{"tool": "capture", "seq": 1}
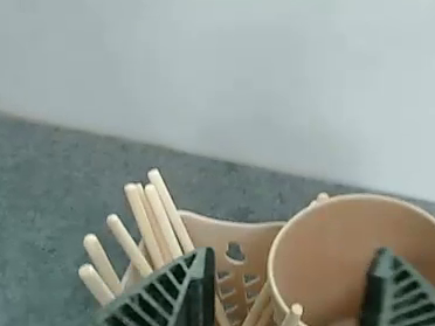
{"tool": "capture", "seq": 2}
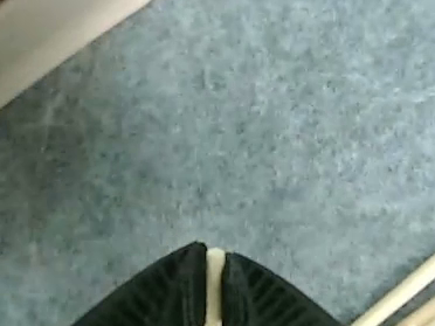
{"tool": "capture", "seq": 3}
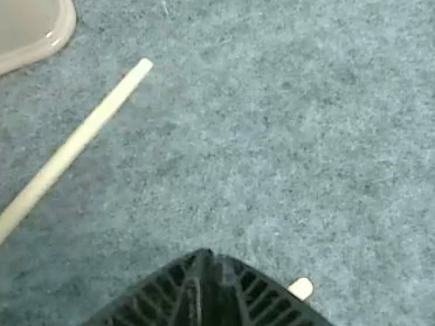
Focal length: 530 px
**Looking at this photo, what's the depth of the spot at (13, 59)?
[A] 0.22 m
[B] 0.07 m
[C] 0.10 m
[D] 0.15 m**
A

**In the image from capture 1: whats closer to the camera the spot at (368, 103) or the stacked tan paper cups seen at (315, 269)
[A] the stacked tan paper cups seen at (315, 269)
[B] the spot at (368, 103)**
A

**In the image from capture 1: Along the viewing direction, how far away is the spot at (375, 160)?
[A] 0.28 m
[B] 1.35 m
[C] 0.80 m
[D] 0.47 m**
D

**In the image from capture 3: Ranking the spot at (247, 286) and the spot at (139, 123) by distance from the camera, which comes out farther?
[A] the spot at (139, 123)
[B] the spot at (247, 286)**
A

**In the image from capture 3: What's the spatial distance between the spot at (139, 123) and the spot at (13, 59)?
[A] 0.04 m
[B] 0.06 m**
B

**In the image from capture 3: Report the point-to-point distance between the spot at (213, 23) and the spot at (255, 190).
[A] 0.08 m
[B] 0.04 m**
A

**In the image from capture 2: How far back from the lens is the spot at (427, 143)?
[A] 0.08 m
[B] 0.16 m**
B

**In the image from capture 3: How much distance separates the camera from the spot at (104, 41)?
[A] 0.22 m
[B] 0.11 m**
A

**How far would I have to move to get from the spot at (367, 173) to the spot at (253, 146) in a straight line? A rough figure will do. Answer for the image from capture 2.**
0.04 m

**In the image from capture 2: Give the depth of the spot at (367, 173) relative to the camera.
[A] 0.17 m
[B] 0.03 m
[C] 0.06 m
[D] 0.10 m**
A

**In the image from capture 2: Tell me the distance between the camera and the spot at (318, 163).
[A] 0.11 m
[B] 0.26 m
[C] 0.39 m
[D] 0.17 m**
D

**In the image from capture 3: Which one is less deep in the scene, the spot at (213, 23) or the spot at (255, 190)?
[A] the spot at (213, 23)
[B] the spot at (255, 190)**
B

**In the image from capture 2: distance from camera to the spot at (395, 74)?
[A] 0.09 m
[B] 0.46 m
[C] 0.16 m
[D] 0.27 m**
C

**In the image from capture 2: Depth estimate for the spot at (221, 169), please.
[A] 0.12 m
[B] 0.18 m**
B

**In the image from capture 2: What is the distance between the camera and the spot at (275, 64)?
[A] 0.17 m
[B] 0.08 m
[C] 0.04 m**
A

